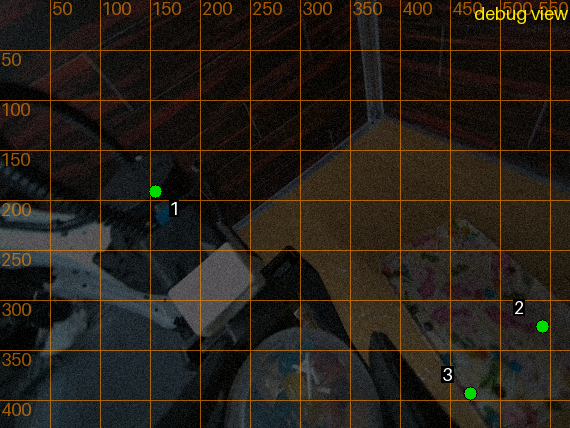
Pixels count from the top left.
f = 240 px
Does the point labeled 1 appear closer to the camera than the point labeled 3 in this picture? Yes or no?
yes
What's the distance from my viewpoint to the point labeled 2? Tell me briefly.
Estimated at 0.362m.
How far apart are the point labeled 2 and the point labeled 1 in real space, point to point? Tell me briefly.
Looks like 0.566m.
